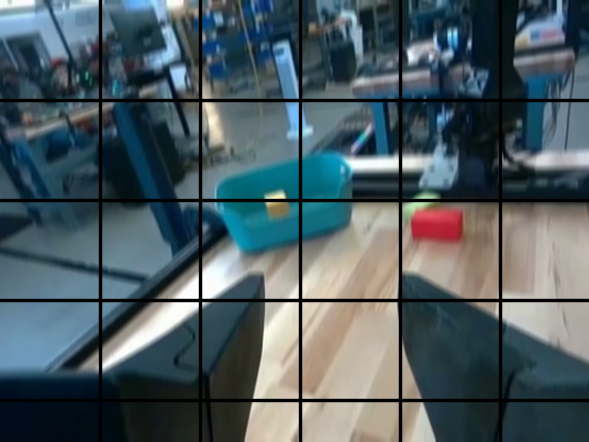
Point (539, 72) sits 1.3 meters from the camera.
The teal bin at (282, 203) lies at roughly 0.6 meters from the camera.
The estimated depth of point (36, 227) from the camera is 3.6 meters.
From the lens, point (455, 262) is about 0.5 meters away.
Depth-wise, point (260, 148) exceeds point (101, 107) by 0.7 meters.
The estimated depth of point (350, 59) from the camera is 5.3 meters.
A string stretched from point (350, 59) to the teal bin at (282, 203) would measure 5.3 meters.
